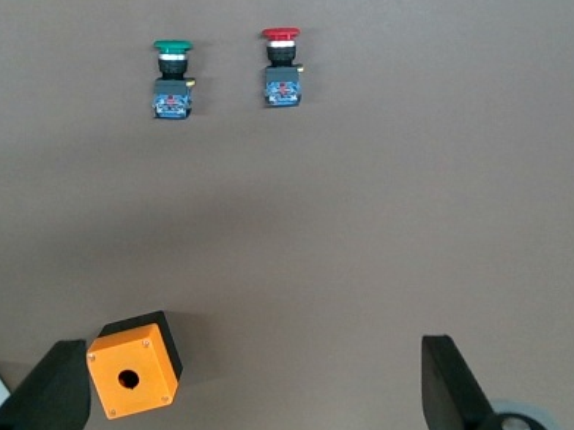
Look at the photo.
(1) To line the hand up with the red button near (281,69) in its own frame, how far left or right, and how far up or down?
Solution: right: 3mm; up: 84mm
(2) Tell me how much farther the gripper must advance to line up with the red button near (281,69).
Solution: 415mm
